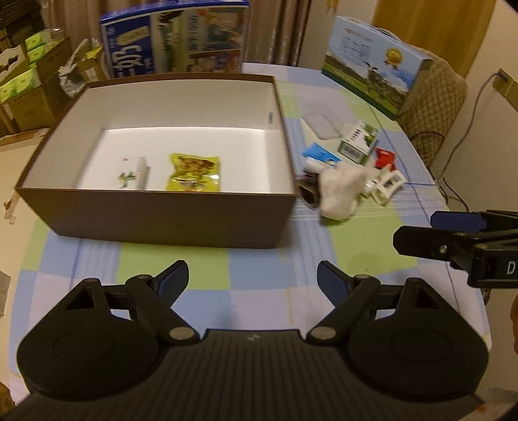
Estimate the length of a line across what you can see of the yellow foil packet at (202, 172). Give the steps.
Real size: about 6.8 cm
Edges: (174, 172), (219, 173)
Size in pixels = sqrt((219 - 174)^2 + (173 - 172)^2) = 45 px
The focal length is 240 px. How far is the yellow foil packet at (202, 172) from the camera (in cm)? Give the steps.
Depth = focal length * real size / size in pixels = 240 * 6.8 / 45 = 36.3 cm
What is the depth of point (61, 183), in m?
0.29
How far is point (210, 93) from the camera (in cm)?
37.2
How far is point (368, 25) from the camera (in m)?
0.48
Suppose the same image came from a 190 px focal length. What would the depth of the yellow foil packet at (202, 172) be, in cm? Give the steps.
Depth = focal length * real size / size in pixels = 190 * 6.8 / 45 = 28.7 cm
